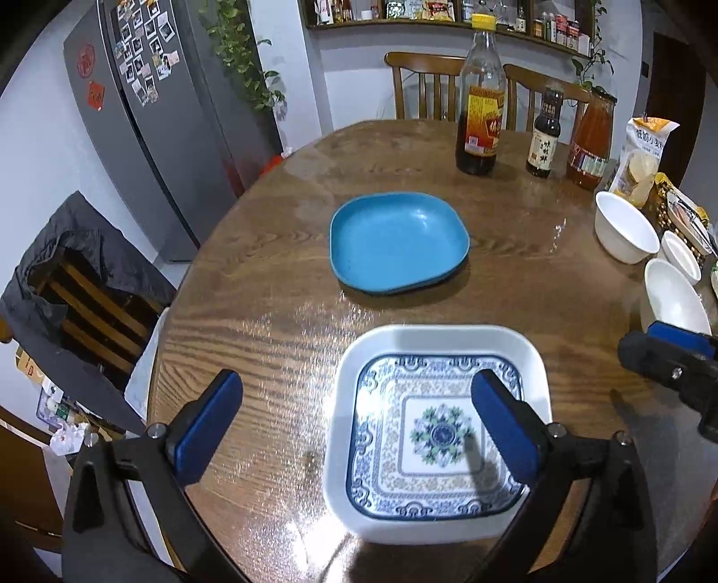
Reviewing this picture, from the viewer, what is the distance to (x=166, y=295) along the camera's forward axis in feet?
2.37

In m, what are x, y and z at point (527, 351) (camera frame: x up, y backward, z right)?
(-0.043, -0.171, 0.122)

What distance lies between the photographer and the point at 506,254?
0.860ft

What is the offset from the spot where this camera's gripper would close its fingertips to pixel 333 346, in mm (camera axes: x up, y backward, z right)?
(-9, -90, -22)

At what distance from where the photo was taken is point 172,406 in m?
0.19

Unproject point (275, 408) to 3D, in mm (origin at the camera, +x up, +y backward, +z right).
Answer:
(-89, -192, -65)

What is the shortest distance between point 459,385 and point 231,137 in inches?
47.34

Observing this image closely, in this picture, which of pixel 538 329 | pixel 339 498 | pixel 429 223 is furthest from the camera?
pixel 429 223

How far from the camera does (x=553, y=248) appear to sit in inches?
10.29

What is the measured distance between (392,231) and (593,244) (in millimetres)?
274

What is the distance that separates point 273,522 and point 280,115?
4.845 feet

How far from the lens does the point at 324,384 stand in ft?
0.66

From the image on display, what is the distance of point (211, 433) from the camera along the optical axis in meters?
0.08

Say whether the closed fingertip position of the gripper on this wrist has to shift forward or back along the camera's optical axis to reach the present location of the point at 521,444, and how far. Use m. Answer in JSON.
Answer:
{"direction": "back", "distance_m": 0.065}

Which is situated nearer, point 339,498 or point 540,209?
point 339,498

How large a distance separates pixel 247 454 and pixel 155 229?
5.426 ft

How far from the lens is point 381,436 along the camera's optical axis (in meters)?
0.17

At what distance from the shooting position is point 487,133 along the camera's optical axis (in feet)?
0.98

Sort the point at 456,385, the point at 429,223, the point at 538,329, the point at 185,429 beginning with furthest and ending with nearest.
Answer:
the point at 429,223 → the point at 538,329 → the point at 456,385 → the point at 185,429

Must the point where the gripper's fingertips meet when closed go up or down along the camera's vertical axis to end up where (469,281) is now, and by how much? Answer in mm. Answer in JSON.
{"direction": "up", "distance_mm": 45}

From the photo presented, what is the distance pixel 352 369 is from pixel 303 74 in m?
1.31

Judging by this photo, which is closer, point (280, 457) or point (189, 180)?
point (280, 457)

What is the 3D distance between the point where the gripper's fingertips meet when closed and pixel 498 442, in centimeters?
7.4

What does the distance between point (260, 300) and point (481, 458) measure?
23.4cm

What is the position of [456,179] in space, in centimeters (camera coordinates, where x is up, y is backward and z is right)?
(16.4, -35.6, 13.9)

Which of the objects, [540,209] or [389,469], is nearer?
[389,469]

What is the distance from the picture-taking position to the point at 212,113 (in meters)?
0.77
